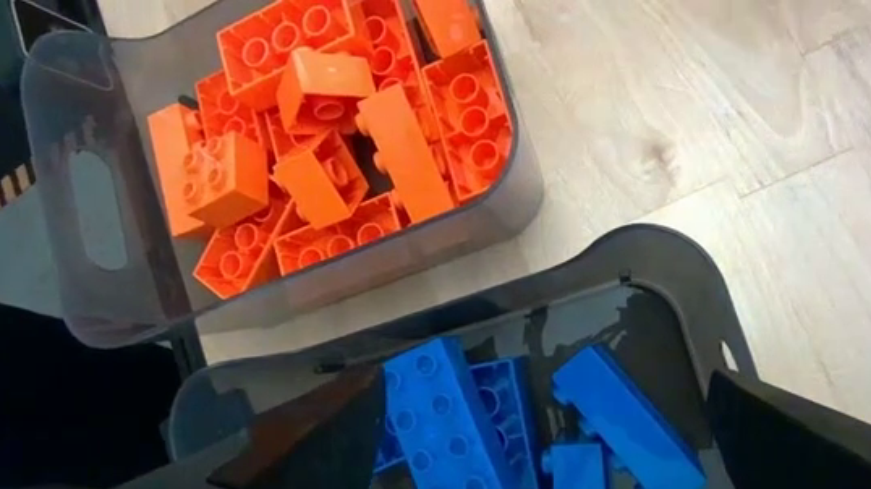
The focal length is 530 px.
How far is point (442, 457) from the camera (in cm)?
19.8
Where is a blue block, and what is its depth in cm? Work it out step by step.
Pixel: (593, 387)
Endpoints: (609, 446), (654, 408)
Span in the image = √((654 - 609)² + (446 - 408)²) = 59 px
True span ≈ 2.2 cm
Distance = focal length × true span / span in the image = 530 × 2.2 / 59 = 19.8 cm
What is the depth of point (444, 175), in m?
0.225
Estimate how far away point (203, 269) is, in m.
0.255
